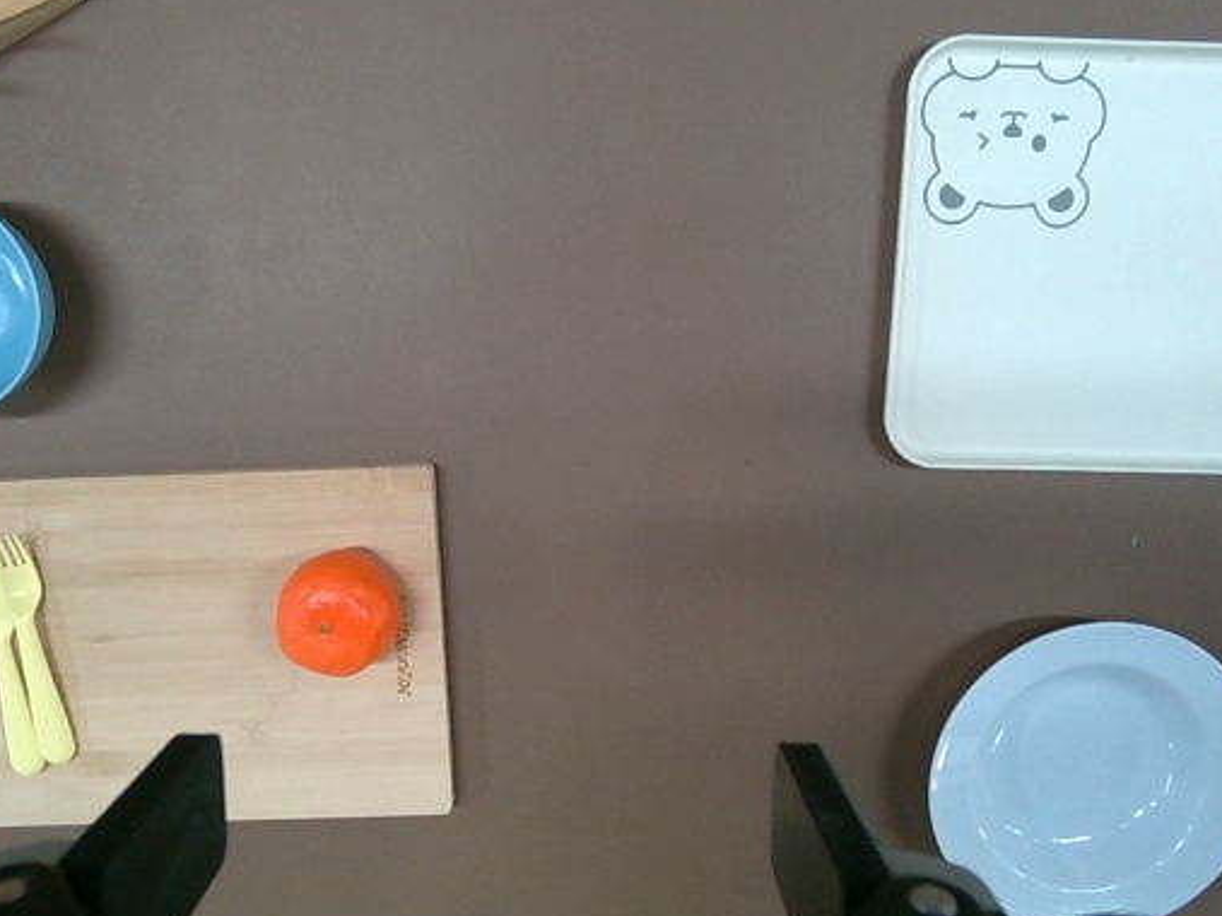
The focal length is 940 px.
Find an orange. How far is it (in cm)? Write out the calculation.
Position in the image: (341, 601)
Edges: (339, 550), (339, 676)
Span in the image = 676 - 550 = 126 px
Real span ≈ 7.5 cm
Depth = focal length × real span / span in the image = 940 × 7.5 / 126 = 56.0 cm
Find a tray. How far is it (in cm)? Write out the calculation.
Position in the image: (1112, 256)
Edges: (1103, 468), (1113, 41)
Span in the image = √((1113 - 1103)² + (468 - 41)²) = 427 px
Real span ≈ 26.6 cm
Depth = focal length × real span / span in the image = 940 × 26.6 / 427 = 58.6 cm
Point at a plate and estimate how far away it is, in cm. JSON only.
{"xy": [1095, 782], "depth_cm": 63.3}
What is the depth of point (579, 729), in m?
0.633
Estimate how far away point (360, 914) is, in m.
0.651
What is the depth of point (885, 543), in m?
0.616
